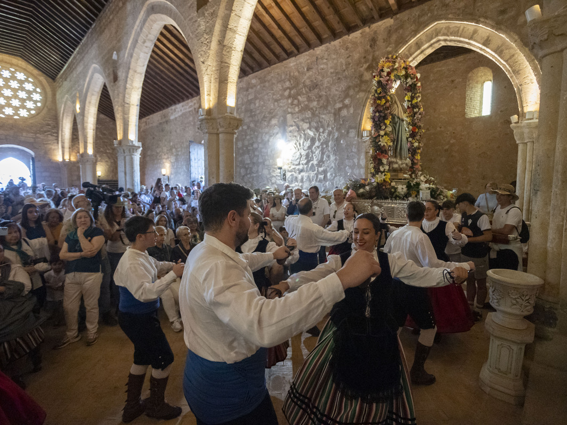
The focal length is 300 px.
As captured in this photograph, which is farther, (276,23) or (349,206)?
(276,23)

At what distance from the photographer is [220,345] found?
4.08 feet

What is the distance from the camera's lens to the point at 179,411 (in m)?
2.53

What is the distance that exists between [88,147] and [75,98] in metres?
3.30

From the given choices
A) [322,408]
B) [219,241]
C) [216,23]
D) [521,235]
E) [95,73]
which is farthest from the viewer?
[95,73]

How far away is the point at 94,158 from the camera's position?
17.4 m

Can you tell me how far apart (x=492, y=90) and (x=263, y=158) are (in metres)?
9.40

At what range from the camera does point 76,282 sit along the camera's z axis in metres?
3.79

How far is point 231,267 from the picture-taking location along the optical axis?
119 cm

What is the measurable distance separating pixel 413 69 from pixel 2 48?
2388cm

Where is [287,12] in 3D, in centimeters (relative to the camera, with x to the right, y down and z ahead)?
(13, -644, 977)

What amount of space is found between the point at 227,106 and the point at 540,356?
22.5 ft

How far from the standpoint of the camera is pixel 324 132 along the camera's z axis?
36.1 feet

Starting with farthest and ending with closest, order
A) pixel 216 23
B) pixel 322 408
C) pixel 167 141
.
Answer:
pixel 167 141
pixel 216 23
pixel 322 408

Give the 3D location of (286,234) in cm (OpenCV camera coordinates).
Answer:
(5, 31, 436)

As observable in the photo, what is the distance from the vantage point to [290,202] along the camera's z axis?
811 cm

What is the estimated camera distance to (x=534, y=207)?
2.63 meters

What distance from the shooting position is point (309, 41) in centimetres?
1090

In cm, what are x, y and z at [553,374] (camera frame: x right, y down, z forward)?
(217, 130, 239)

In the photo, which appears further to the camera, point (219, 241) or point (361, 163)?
point (361, 163)

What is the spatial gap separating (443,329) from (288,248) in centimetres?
205

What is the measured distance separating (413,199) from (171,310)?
211 inches

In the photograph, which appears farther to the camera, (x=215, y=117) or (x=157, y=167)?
(x=157, y=167)
